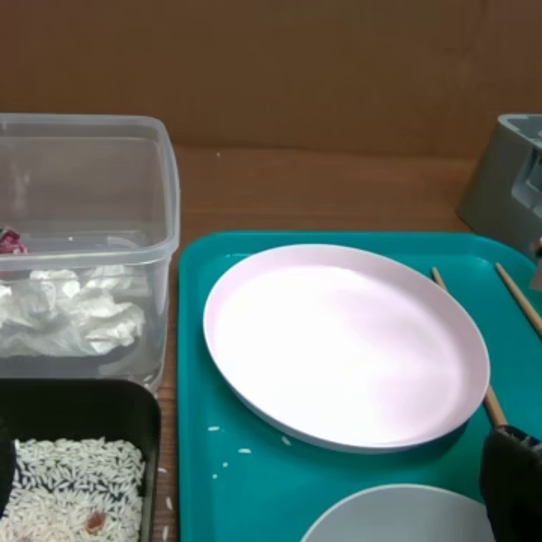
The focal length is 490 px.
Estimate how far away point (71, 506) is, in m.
0.23
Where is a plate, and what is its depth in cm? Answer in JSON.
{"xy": [347, 347], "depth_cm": 33.3}
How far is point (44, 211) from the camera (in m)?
0.40
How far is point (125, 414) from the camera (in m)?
0.25
